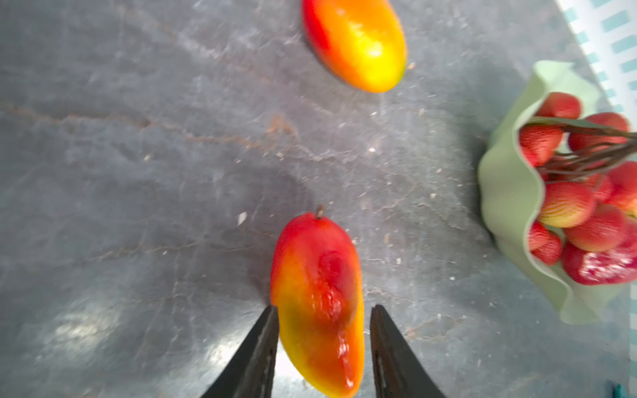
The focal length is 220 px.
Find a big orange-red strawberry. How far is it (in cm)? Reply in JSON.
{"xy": [560, 105], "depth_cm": 21.0}
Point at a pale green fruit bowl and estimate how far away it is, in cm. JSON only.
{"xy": [512, 184], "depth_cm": 17.8}
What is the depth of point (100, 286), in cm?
10.0
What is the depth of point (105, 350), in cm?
10.0
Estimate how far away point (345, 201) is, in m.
0.162
